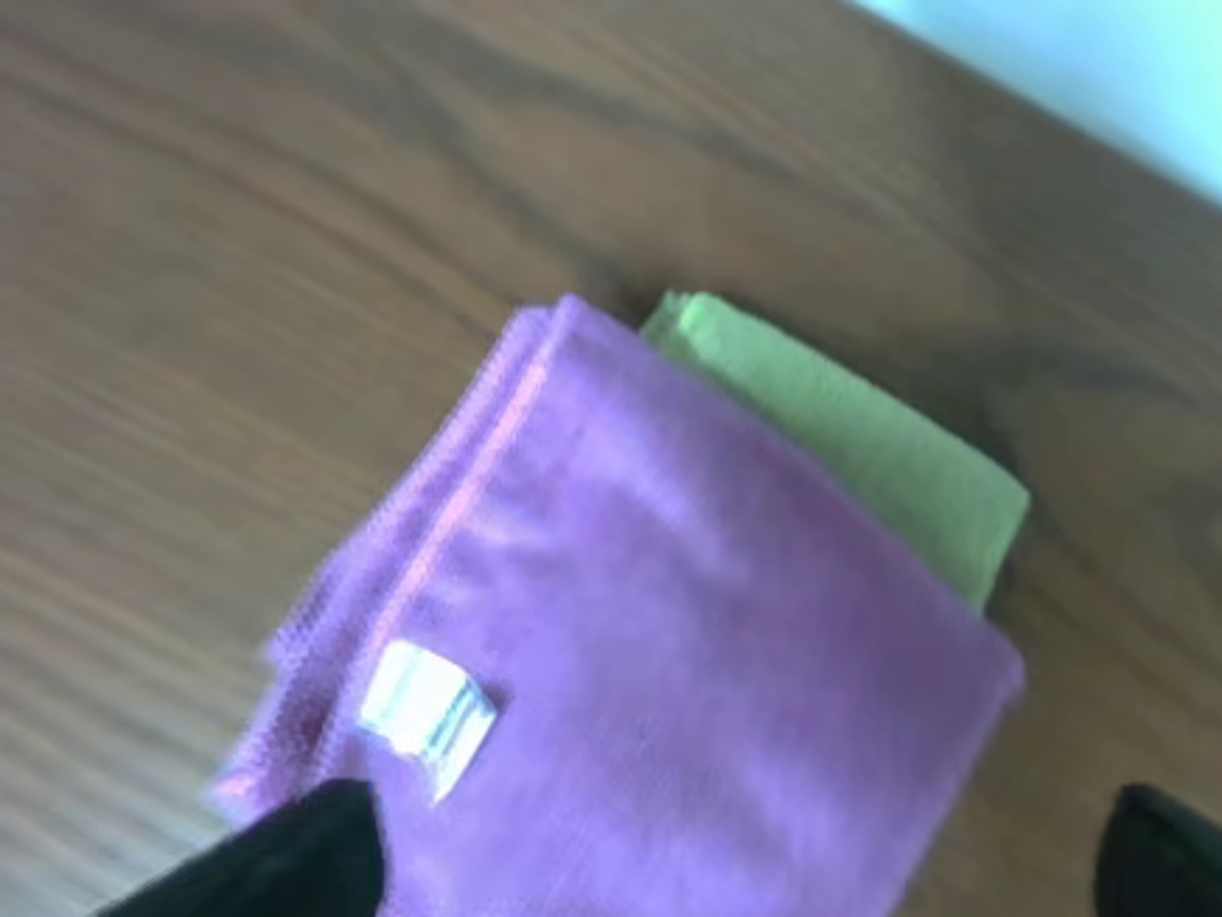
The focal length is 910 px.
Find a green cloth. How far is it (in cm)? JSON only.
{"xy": [934, 489], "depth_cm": 25.5}
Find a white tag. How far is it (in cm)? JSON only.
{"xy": [430, 713], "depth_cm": 20.9}
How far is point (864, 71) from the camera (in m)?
0.30
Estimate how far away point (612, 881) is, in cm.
20.6
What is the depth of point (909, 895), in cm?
26.2
